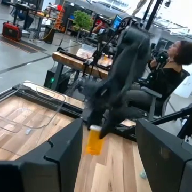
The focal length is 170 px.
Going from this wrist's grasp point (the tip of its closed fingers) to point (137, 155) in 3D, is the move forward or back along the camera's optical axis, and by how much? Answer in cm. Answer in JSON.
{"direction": "forward", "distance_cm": 54.2}

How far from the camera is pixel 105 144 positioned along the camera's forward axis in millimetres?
650

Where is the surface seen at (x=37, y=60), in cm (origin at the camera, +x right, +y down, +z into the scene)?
(-144.3, -87.5, 426.5)

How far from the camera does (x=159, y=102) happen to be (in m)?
1.911

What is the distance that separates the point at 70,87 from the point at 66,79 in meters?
0.264

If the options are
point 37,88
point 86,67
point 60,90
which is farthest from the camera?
point 60,90

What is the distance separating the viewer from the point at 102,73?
5.506 feet

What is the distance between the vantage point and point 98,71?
66.36 inches

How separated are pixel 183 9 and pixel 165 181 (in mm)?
5417

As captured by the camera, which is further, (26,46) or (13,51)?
(26,46)

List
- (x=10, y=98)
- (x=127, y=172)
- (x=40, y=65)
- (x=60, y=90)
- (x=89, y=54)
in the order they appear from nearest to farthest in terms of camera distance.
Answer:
(x=127, y=172), (x=10, y=98), (x=89, y=54), (x=60, y=90), (x=40, y=65)

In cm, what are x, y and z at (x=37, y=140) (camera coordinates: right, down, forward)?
(-18.4, 13.9, 53.6)

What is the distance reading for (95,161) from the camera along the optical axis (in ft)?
1.794

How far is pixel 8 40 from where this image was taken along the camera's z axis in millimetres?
4947

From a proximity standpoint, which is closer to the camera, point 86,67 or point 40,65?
point 86,67

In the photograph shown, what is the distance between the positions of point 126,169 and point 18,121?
399 mm

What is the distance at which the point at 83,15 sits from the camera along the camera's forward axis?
73.49 inches

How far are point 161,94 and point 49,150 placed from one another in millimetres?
1984

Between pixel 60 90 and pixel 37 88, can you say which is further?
pixel 60 90

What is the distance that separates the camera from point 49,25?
522.4 cm

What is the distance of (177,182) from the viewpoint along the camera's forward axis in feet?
0.209

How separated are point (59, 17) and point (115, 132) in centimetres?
500.6

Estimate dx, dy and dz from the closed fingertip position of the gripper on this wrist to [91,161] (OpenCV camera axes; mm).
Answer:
(-27, 186, 432)

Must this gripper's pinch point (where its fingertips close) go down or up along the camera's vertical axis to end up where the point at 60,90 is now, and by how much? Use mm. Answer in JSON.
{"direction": "up", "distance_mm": 94}

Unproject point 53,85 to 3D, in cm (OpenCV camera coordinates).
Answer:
(-50.5, -12.8, 203.3)

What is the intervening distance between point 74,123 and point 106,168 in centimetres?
49.3

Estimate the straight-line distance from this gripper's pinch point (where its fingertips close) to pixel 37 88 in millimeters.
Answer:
780
